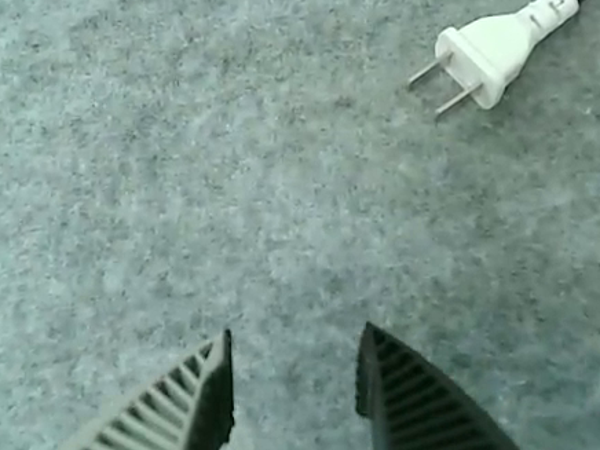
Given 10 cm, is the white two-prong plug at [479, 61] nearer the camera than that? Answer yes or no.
no
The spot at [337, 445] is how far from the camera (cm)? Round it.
Estimated at 16 cm.
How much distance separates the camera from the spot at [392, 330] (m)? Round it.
About 0.16 m from the camera.
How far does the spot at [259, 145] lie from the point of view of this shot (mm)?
Somewhere near 182 mm.
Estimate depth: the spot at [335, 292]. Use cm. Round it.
Estimated at 17 cm.
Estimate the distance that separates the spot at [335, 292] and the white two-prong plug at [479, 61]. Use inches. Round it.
Close to 3 in.
